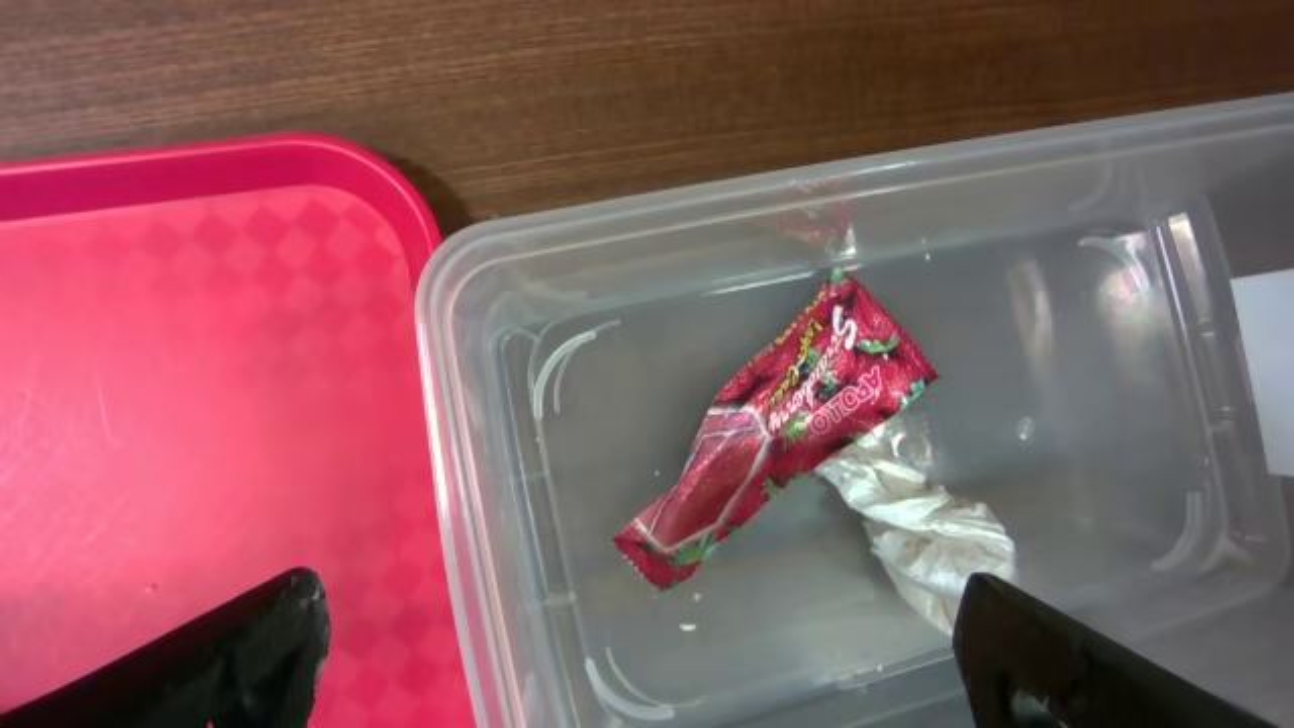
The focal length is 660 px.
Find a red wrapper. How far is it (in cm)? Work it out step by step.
Position in the image: (842, 371)
Edge pixels: (631, 558), (892, 319)
Apparent size = sqrt((892 - 631)^2 + (558 - 319)^2) = 354 px
Physical size ≈ 13.4 cm
Distance = focal length * physical size / apparent size = 660 * 13.4 / 354 = 25.0 cm
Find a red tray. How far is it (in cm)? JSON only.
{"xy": [213, 431], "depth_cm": 22.8}
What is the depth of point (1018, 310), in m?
0.28
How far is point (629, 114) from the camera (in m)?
0.26
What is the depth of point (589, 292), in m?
0.24
